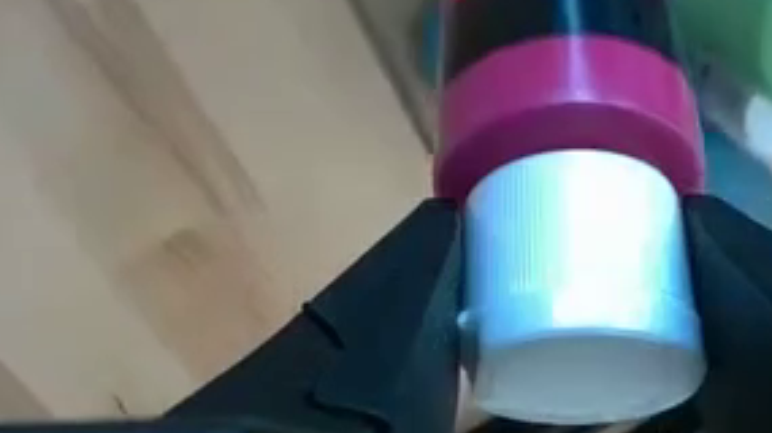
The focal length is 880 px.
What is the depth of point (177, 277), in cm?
29.7
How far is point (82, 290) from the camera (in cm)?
28.7
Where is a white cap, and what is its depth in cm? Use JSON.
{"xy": [578, 326], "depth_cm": 8.7}
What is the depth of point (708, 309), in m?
0.095
